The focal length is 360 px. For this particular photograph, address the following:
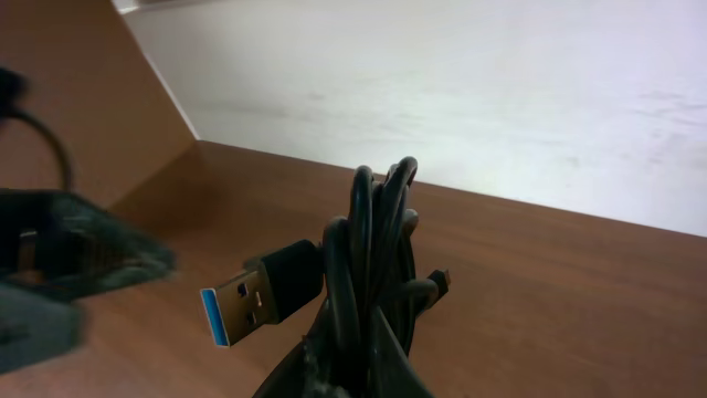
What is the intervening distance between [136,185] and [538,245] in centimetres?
96.7

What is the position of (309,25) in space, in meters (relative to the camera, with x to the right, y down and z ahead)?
(-0.069, -0.289, 0.603)

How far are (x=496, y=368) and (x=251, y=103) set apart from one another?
71.1 centimetres

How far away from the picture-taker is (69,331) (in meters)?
0.120

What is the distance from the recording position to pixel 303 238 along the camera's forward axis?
26.32 inches

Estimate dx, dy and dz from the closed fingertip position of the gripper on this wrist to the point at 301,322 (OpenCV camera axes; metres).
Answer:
(-0.074, 0.152, 0.441)

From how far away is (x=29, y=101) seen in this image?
757mm

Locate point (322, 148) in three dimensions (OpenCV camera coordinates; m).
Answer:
(-0.064, -0.109, 0.804)

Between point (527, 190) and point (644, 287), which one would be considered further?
point (527, 190)

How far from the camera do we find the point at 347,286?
91 millimetres

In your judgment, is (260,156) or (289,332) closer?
(289,332)

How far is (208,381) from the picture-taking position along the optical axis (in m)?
0.498

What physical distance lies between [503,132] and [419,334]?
0.322 meters

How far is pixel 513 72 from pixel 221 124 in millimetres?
743

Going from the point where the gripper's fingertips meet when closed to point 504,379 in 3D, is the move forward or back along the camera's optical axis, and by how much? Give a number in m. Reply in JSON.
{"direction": "forward", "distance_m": 0.321}

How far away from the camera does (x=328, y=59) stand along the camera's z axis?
63.0 cm

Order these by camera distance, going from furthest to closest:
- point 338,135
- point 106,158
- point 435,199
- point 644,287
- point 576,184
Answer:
point 106,158
point 338,135
point 435,199
point 576,184
point 644,287

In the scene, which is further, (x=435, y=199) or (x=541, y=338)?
(x=435, y=199)

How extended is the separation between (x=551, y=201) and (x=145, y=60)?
3.291ft

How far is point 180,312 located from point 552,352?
55.8cm

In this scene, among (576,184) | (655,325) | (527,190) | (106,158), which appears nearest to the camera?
(655,325)

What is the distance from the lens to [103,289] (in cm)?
20.6

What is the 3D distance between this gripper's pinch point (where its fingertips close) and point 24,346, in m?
0.107

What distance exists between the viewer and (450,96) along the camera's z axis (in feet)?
1.816

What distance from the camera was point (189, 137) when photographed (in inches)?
41.85

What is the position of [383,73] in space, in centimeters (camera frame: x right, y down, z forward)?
(5.5, -20.4, 59.0)

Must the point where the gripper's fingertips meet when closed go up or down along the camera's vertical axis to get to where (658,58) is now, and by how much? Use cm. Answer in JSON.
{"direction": "up", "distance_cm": 18.8}
